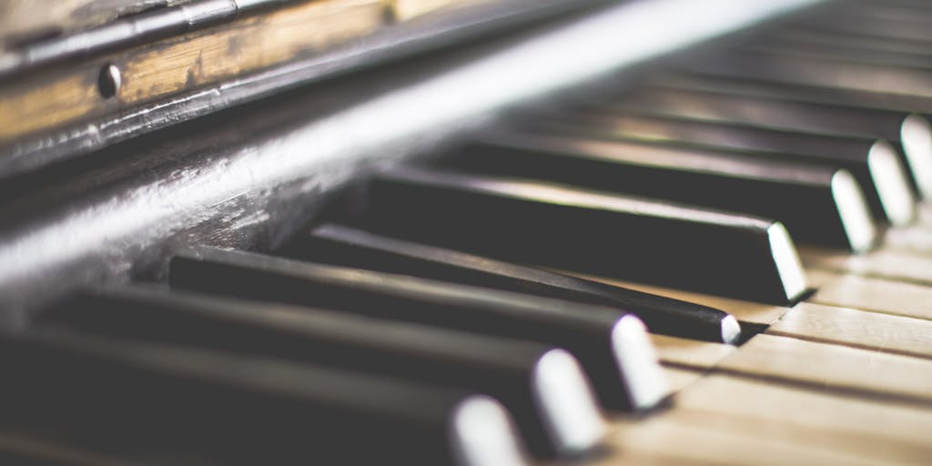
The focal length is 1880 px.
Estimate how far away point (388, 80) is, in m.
0.321
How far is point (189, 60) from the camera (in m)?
0.273
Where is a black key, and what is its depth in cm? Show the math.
Pixel: (359, 352)
Edges: (47, 310), (592, 399)
Span in pixels = √((592 - 47)² + (399 - 310)²) = 552 px
Real span ≈ 7.0 cm
Distance = focal length · real span / span in pixels = 1880 · 7.0 / 552 = 23.8 cm
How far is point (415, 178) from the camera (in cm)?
31.2
